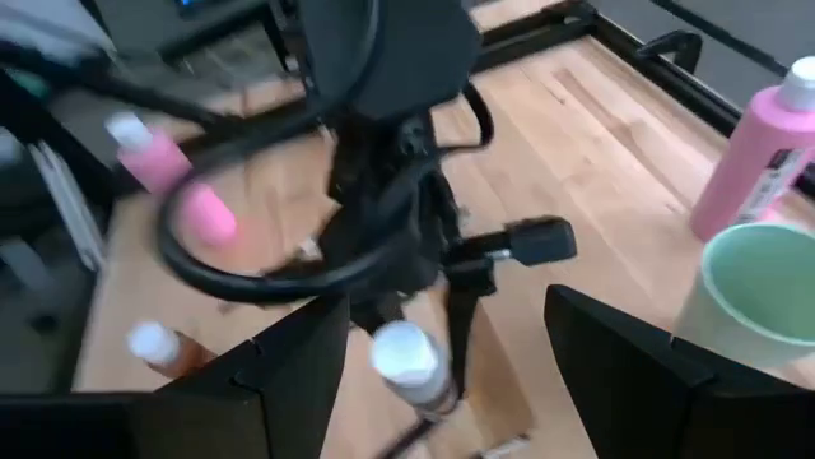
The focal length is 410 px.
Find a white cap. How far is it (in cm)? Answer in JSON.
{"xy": [154, 343], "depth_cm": 30.8}
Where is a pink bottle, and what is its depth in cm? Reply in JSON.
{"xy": [768, 154], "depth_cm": 28.6}
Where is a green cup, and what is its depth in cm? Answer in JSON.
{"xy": [762, 297], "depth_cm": 29.3}
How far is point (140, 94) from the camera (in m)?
0.491
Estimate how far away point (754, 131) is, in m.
0.286
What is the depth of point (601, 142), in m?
0.474
